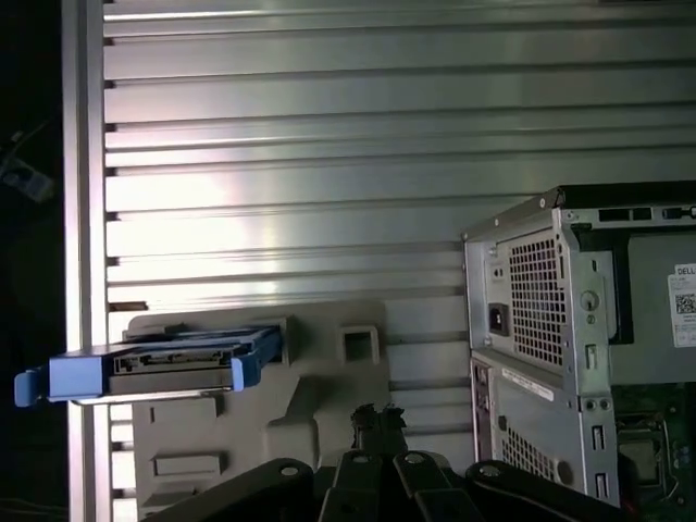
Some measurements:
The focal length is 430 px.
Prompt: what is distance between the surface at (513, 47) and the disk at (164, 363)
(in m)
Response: I'd say 0.390 metres.

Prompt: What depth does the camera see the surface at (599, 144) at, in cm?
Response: Close to 38.7 centimetres.

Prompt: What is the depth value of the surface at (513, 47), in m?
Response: I'd estimate 0.390 metres.

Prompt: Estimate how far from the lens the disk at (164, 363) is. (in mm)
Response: The depth is 218 millimetres.

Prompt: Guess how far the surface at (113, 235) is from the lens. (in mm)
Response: About 374 millimetres.

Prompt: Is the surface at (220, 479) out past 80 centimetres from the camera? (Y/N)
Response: N

